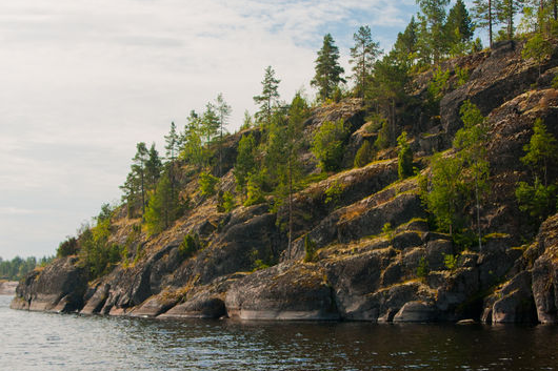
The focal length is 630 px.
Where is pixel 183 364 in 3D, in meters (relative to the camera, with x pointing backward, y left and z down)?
(-54.30, 8.09, 15.34)

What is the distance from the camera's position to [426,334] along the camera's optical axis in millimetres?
67330

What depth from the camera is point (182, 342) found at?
2816 inches

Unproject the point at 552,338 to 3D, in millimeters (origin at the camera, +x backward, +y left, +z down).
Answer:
(-58672, -26259, 14779)

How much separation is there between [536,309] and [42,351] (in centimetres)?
5807

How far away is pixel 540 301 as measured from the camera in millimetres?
75815

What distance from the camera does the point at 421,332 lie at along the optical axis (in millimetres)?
69774

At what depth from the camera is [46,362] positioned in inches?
2337

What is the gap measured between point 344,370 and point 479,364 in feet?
32.8

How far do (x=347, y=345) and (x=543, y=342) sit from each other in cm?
1834

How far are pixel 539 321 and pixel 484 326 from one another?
24.1ft

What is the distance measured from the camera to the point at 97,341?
252 ft

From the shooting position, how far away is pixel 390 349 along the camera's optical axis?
56.4 m

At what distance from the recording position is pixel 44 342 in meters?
78.0

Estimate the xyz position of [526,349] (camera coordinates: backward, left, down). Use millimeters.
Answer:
(-52077, -21101, 13978)

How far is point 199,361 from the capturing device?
5563cm

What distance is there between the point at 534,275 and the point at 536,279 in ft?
1.73

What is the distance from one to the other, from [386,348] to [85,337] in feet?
139
